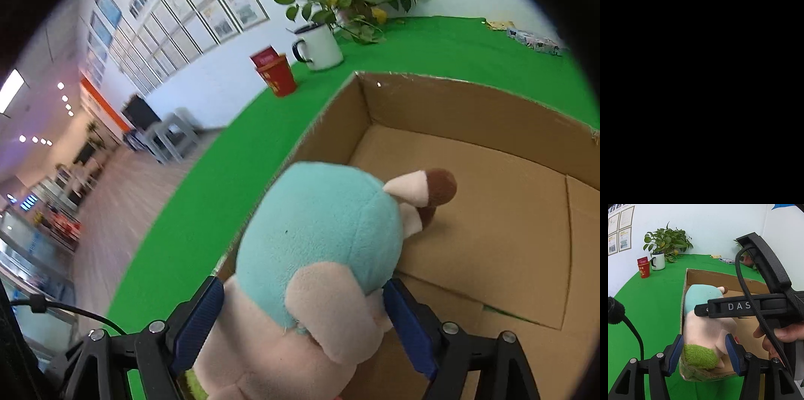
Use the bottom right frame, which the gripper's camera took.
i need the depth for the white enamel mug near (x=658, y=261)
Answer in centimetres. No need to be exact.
I'd estimate 51 cm.
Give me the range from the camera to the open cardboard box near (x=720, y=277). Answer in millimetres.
About 379 mm from the camera.
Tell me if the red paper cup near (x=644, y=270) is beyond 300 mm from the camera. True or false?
True.
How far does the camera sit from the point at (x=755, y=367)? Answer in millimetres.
About 56 mm from the camera.
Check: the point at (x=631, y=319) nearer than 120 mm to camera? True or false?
False.
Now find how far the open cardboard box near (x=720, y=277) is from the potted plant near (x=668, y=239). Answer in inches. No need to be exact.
My estimate is 26 in.
